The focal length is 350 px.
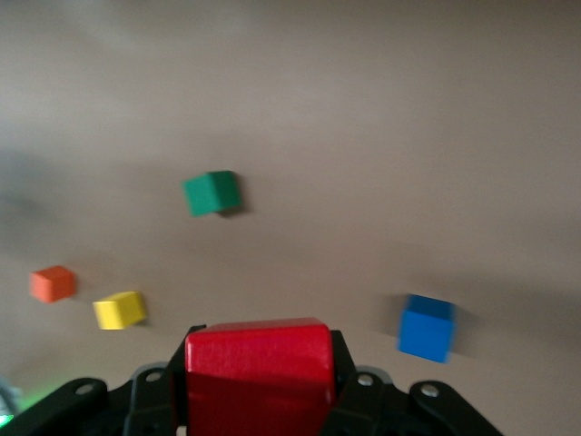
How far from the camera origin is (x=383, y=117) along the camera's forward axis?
386 millimetres

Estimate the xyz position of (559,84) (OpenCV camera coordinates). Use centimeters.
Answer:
(24.2, -12.2, 31.6)

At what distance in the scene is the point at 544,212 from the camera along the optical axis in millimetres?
338

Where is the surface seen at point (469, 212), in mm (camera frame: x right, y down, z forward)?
(185, -8, 366)

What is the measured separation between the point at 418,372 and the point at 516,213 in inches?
8.57

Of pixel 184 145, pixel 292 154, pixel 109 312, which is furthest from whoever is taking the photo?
pixel 109 312

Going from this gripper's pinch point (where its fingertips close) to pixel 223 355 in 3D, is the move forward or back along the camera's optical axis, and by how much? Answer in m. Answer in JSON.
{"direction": "back", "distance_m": 0.044}

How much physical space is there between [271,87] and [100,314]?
0.462m

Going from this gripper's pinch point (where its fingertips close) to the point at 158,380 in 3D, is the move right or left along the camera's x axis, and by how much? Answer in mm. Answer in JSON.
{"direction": "left", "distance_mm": 33}

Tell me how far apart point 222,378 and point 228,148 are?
0.396 meters

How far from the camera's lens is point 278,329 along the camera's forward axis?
123mm

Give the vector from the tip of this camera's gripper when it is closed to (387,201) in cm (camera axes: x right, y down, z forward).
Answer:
(11.8, -8.1, 23.7)

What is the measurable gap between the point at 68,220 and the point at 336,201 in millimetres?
531

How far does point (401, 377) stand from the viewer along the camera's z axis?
1.420 feet

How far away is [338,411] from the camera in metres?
0.093

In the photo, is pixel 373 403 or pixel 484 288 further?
pixel 484 288

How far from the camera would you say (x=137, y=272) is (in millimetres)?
603

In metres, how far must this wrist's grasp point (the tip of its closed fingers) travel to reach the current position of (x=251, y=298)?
0.353

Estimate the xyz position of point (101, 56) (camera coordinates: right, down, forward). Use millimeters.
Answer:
(-303, -257, 549)

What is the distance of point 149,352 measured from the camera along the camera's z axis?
0.629 m

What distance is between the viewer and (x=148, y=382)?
0.365ft

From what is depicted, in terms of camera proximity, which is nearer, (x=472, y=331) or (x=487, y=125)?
(x=487, y=125)

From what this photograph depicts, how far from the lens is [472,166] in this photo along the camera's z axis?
35.7 centimetres

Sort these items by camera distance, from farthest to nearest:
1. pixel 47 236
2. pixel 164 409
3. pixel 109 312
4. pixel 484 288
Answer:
pixel 47 236 > pixel 109 312 > pixel 484 288 > pixel 164 409

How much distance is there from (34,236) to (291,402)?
31.49 inches

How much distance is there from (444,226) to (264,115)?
0.830ft

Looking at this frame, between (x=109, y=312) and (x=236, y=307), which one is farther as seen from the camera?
(x=109, y=312)
